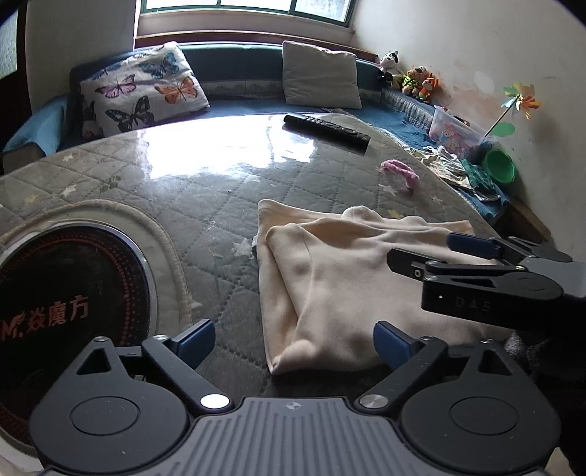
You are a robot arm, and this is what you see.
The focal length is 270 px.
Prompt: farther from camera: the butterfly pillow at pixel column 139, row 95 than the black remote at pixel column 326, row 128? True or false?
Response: True.

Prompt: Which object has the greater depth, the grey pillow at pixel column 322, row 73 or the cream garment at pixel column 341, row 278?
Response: The grey pillow.

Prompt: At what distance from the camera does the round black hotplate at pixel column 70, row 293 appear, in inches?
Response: 7.0in.

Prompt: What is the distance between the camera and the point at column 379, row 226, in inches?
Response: 10.4in.

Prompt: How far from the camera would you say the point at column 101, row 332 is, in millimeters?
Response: 166mm.

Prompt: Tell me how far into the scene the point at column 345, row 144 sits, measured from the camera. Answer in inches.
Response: 17.5in.

